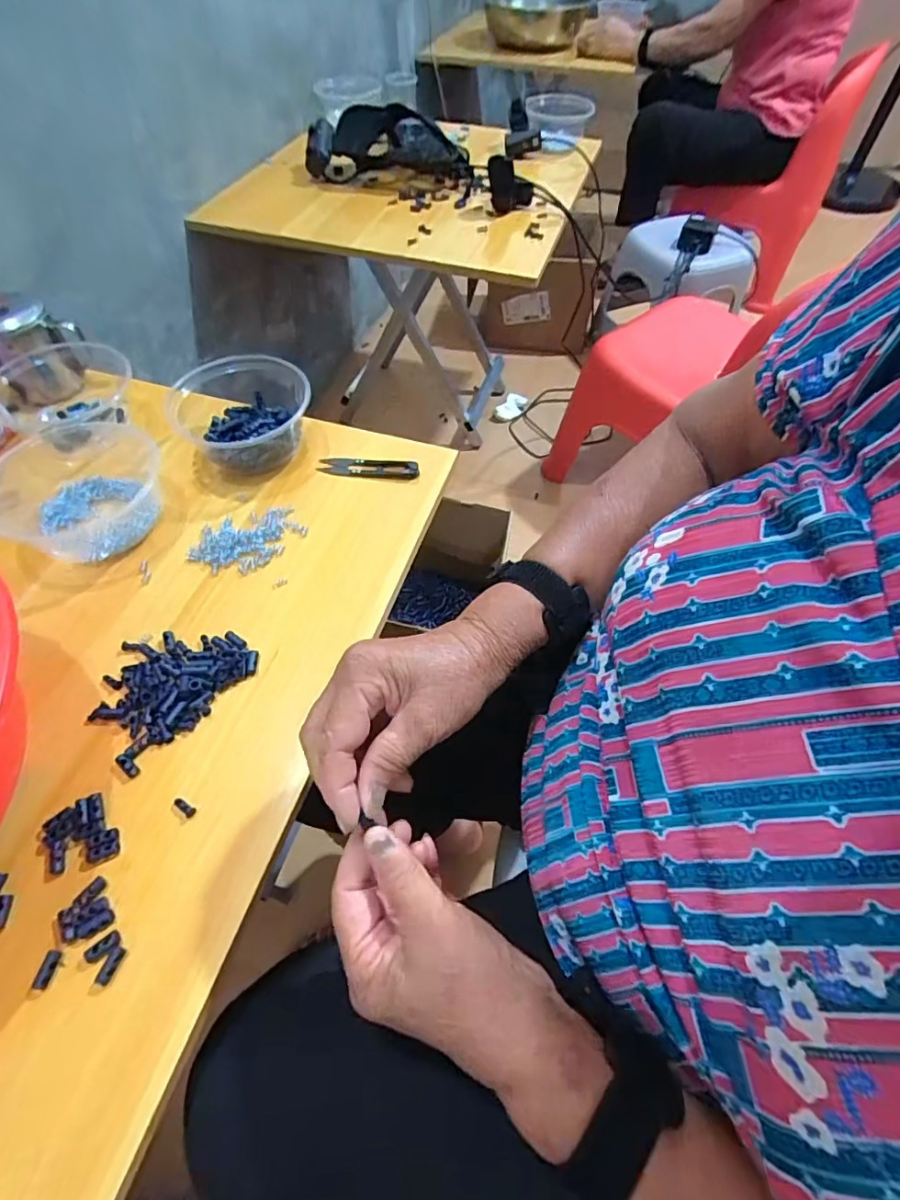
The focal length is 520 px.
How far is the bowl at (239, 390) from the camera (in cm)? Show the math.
Edge pixels: (168, 405), (309, 405)
Real span ≈ 14.6 cm
Span in pixels = 309 - 168 = 141 px
Depth = focal length × real span / span in pixels = 520 × 14.6 / 141 = 53.8 cm
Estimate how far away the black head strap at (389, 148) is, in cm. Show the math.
Edge pixels: (305, 151), (467, 152)
Real span ≈ 28.8 cm
Span in pixels = √((467 - 305)² + (152 - 151)²) = 162 px
Depth = focal length × real span / span in pixels = 520 × 28.8 / 162 = 92.4 cm
